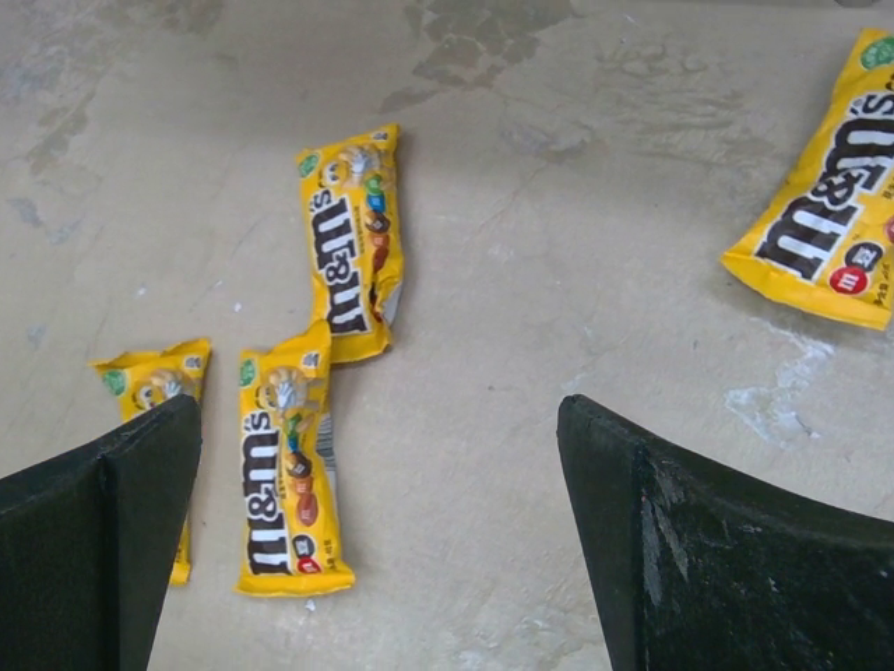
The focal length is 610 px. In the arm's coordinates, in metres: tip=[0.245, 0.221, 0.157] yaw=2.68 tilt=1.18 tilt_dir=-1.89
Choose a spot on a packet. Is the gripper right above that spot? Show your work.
Packet: pixel (812, 255)
Going straight down, the gripper lands at: (485, 456)
Error right in the picture ~ 0.142 m
Error up in the picture ~ 0.076 m
Picture right, in the arm's axes = (cos(yaw), sin(yaw)) = (cos(2.68), sin(2.68)) = (-0.895, 0.445)
Picture up, in the arm's axes = (-sin(yaw), cos(yaw)) = (-0.445, -0.895)
Move = error right * picture right + error up * picture up = 0.142 * (-0.895, 0.445) + 0.076 * (-0.445, -0.895) = (-0.161, -0.005) m
New position = tip + move = (0.245, 0.221) + (-0.161, -0.005) = (0.084, 0.216) m
Length of the move = sqrt((-0.161)**2 + (-0.005)**2) = 0.161 m
Lined up (within 0.02 m)? 0.161 >= 0.02, so no
